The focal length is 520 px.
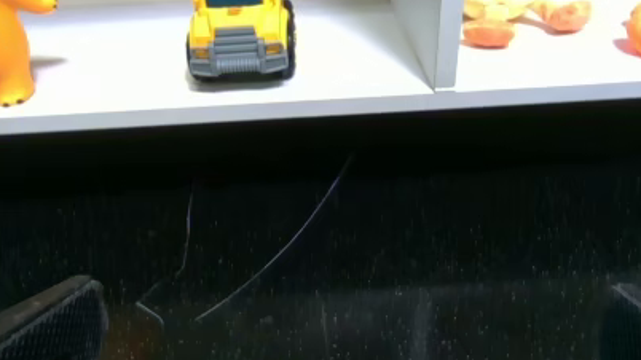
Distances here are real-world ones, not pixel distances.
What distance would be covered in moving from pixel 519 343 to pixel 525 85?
144 mm

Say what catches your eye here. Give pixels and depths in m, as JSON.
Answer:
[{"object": "yellow truck", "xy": [241, 11], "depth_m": 0.285}]

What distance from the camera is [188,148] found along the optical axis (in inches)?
16.92

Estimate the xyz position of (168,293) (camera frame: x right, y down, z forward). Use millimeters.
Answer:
(-89, 67, 305)

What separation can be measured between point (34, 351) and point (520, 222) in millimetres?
323

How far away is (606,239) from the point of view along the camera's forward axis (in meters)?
0.332

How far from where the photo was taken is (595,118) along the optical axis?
1.470 ft

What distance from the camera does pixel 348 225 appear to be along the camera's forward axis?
0.351m

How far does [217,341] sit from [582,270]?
217 millimetres

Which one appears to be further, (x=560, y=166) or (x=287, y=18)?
(x=560, y=166)

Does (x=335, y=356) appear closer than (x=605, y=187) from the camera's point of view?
Yes

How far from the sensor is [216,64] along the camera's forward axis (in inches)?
11.35

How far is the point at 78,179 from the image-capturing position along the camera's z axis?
1.327ft

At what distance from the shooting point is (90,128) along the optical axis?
30.2cm

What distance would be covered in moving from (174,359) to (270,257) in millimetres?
86

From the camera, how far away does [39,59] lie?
0.357 m

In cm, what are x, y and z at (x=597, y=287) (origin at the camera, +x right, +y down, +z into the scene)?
(16.0, 6.2, 30.0)

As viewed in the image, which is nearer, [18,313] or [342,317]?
[18,313]
